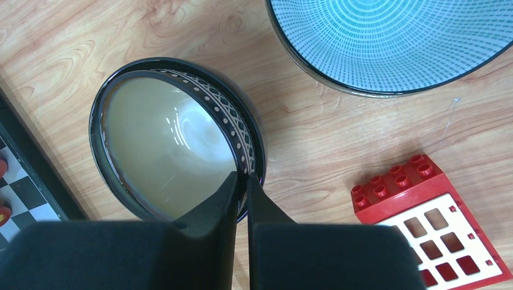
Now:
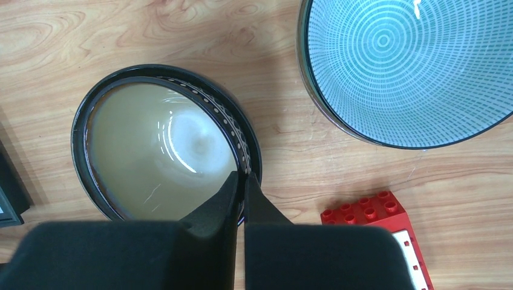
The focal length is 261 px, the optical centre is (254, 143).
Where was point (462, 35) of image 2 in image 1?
out of view
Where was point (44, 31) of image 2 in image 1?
[67, 65]
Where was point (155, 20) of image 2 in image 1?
[151, 30]
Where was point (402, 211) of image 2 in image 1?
[439, 173]
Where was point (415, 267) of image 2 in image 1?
[471, 236]
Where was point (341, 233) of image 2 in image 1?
on the gripper
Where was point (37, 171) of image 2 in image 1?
[86, 189]
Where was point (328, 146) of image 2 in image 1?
[343, 117]
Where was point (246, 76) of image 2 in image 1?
[243, 62]
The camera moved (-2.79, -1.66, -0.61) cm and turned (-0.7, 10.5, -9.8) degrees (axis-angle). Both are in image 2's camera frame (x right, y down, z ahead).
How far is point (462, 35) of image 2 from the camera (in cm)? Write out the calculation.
In image 1: out of view, so can't triangulate
Depth by eye: about 14.5 cm
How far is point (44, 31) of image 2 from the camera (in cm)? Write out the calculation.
In image 1: (67, 65)
Lens distortion: small
Without the rotation = (67, 65) rotated by (0.7, -10.5, 9.8) degrees = (2, 8)
Parallax in x = 2 - 44 = -42 px
Pixels from centre = 2 - 254 = -252 px
Depth = (focal length * move right - pixels from centre * move ahead) / parallax = (261 * (-2.79) - (-252) * (-0.61)) / (-42) = (-728.19 - 153.72) / (-42) = -881.91 / (-42) = 21.0 cm
